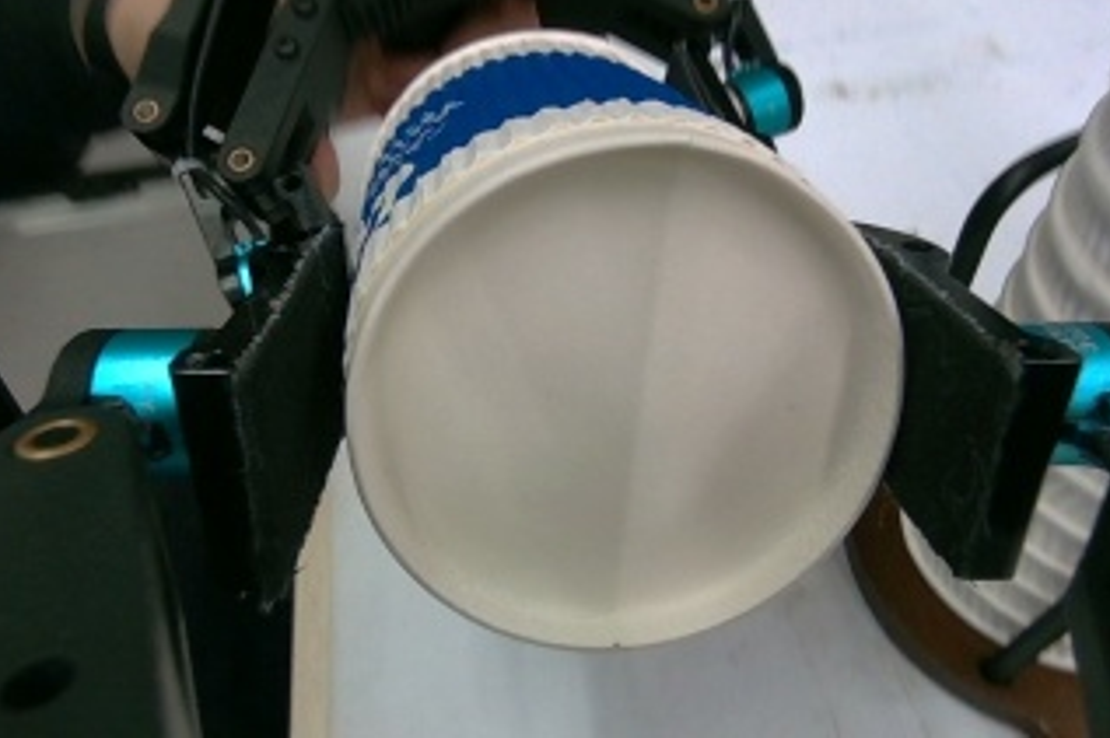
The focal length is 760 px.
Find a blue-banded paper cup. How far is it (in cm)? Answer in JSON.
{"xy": [723, 414], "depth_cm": 8.7}
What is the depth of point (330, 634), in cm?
23.9
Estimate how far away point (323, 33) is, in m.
0.16
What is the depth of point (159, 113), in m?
0.15
